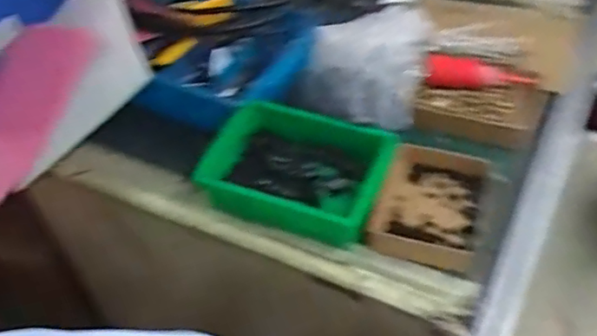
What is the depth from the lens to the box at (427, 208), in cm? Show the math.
Opposite edges: (438, 149), (416, 262)
Actual size across the view ~ 16.1 cm
Apparent size = sqrt((438 - 416)**2 + (262 - 149)**2) = 115 px
Focal length ~ 600 px
Distance = focal length * actual size / apparent size = 600 * 16.1 / 115 = 84.0 cm
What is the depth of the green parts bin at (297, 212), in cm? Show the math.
Opposite edges: (210, 143), (377, 193)
Actual size across the view ~ 25.1 cm
Apparent size = sqrt((377 - 210)**2 + (193 - 143)**2) = 174 px
Distance = focal length * actual size / apparent size = 600 * 25.1 / 174 = 86.6 cm
